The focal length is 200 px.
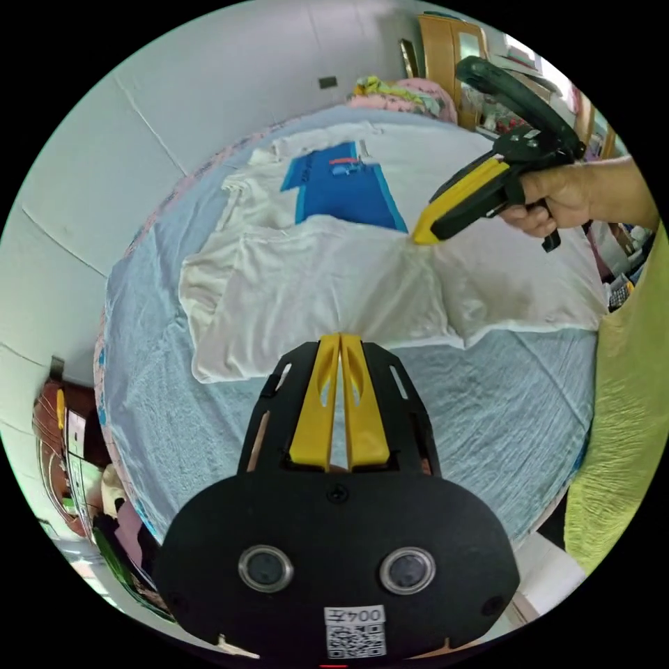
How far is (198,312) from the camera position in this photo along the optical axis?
8.04 inches

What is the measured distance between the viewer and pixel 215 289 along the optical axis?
211 mm

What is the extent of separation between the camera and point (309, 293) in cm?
18.6

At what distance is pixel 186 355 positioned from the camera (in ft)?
0.67

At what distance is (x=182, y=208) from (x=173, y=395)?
482mm

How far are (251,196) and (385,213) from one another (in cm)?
24.1

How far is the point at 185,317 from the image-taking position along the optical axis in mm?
215

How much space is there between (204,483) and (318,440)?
21.3 centimetres

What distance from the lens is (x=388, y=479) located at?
4.9 centimetres

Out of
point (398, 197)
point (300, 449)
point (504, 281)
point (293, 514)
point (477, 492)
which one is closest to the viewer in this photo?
point (293, 514)

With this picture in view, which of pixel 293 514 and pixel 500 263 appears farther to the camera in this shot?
pixel 500 263

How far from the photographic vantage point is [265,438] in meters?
0.06

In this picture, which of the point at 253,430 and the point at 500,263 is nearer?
the point at 253,430

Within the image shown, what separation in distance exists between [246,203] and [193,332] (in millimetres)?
231

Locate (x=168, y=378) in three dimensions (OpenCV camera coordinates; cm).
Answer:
(-22.3, 4.9, 20.0)

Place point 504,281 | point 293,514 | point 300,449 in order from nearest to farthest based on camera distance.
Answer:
point 293,514
point 300,449
point 504,281

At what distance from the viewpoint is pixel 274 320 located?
0.601 ft

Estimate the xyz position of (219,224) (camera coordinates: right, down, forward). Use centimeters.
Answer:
(-19.9, -19.9, 26.6)

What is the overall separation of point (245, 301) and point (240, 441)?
0.473 feet

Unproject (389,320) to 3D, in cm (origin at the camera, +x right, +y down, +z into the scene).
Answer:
(4.4, -1.7, 16.2)

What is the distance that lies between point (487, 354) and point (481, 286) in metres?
0.07

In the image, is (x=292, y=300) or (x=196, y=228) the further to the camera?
(x=196, y=228)

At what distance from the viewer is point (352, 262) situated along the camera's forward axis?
0.19m
